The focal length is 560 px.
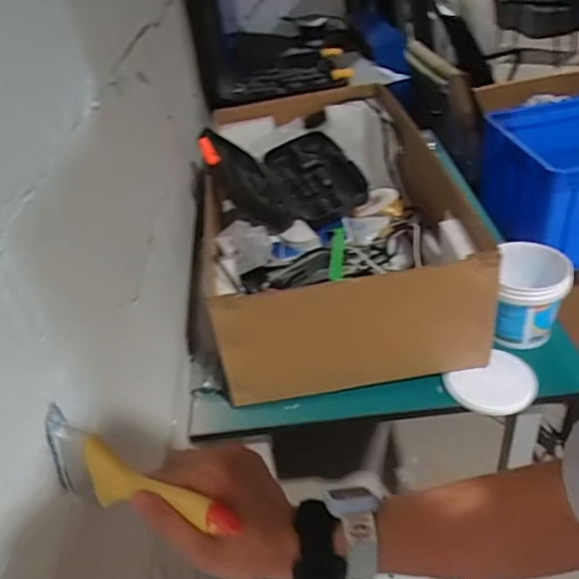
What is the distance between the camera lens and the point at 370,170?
118.3cm

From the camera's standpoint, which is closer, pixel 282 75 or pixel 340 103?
pixel 340 103

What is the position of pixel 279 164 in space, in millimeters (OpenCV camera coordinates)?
(-20, -242, 1087)

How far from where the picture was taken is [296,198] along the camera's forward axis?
103.5 centimetres

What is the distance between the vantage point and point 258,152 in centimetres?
111.1

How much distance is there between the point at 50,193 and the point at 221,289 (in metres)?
0.346

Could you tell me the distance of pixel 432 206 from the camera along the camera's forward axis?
106.9 cm

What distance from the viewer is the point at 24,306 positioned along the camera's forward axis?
0.406 m

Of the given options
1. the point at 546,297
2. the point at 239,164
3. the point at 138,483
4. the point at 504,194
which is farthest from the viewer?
the point at 504,194

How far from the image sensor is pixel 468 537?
382 millimetres

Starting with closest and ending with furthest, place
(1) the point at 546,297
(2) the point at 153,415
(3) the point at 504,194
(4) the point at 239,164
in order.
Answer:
(2) the point at 153,415
(1) the point at 546,297
(4) the point at 239,164
(3) the point at 504,194

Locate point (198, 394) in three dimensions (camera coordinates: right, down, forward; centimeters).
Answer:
(-14.0, 16.2, 86.3)

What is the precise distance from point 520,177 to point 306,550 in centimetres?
106.7

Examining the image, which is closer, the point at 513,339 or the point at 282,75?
the point at 513,339

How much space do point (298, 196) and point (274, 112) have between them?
23.9 cm

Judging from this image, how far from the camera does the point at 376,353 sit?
0.756 meters

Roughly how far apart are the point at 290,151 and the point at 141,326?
55.0 cm

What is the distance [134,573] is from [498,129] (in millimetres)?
1300

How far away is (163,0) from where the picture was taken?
1053mm

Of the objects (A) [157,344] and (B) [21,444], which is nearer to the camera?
(B) [21,444]

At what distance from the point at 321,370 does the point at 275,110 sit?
61.6cm

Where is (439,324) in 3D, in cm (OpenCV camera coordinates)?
(19.9, 4.7, 74.5)

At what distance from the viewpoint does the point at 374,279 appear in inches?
27.13
